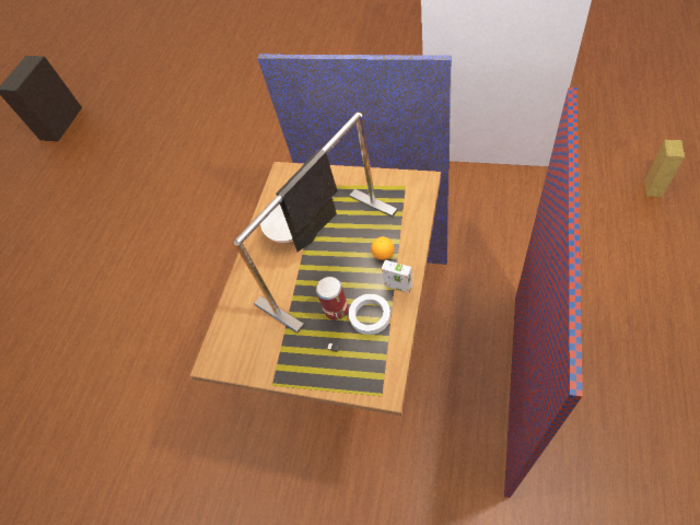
Distance from point <333, 211> to point <386, 203> (m)? A rough figure will do. Digits only.
0.2
From the camera's point of view, is point <386, 203> or the can at <333, 298> farther away?
point <386, 203>
Camera-to-box at <397, 276> range (m)? A rough figure will do. Digits only.
1.3
Is point <342, 179> or point <294, 225> the nearer one?
point <294, 225>
